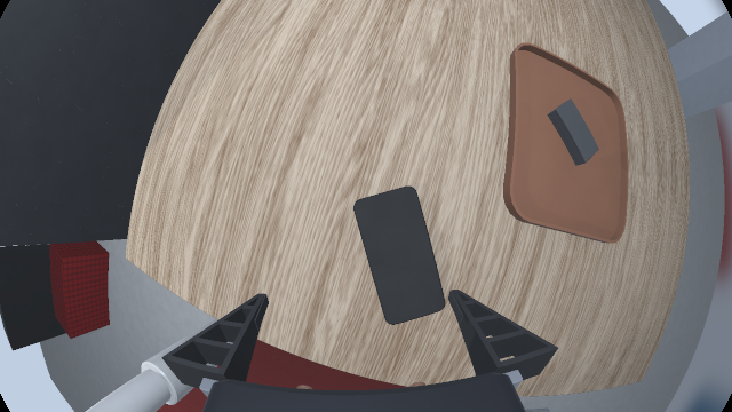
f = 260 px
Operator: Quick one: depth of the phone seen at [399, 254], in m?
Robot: 0.261
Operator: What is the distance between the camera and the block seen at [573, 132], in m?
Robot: 0.240
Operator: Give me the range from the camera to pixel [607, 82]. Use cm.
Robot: 26.6
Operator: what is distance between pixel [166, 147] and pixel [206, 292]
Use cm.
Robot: 21.5
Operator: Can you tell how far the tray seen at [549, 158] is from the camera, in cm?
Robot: 26.3
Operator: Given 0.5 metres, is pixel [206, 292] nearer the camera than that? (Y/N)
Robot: Y
